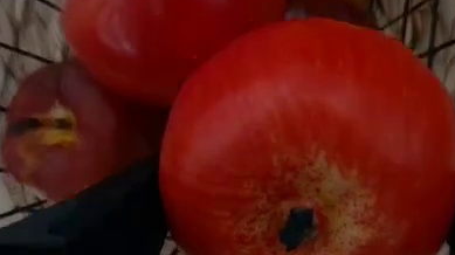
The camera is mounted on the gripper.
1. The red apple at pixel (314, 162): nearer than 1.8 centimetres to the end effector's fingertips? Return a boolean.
false
